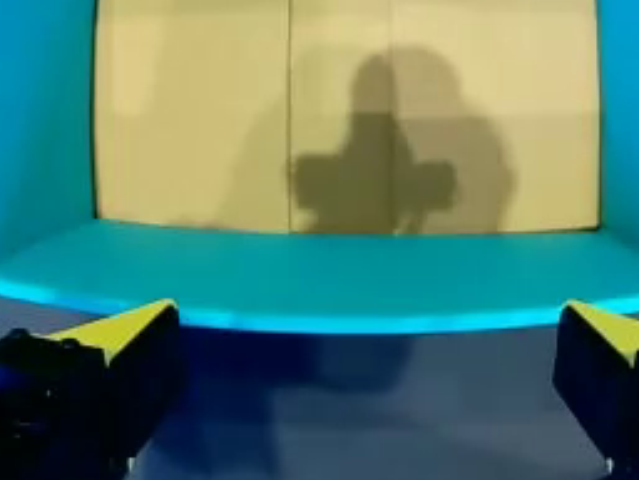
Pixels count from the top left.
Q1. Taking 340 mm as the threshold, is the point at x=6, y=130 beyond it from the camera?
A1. no

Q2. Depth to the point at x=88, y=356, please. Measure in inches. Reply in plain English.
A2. The depth of the point at x=88, y=356 is 3.2 in.

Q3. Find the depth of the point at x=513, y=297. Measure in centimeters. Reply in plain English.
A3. The range from the camera to the point at x=513, y=297 is 22.9 cm.

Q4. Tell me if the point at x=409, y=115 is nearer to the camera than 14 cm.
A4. no

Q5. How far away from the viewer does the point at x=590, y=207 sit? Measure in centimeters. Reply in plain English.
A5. The camera sees the point at x=590, y=207 at a depth of 33.0 cm.

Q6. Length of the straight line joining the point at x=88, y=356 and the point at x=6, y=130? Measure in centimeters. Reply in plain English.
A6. The vector from the point at x=88, y=356 to the point at x=6, y=130 has a length of 23.1 cm.

